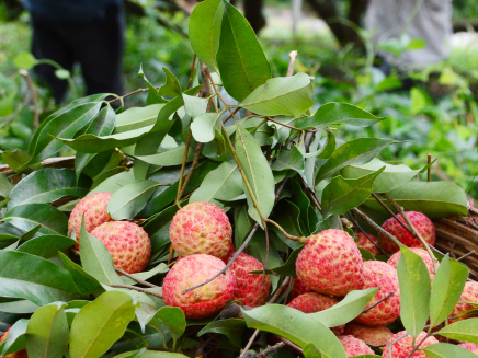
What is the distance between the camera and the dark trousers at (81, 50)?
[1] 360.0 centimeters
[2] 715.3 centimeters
[1]
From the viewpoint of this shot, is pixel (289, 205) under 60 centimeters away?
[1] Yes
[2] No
[2]
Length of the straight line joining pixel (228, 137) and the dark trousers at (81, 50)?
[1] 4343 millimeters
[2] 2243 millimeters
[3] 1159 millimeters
[2]
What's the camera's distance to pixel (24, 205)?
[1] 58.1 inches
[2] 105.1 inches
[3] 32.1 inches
[1]
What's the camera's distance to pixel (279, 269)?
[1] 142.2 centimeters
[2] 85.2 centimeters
[1]
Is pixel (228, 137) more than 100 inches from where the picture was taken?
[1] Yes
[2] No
[2]
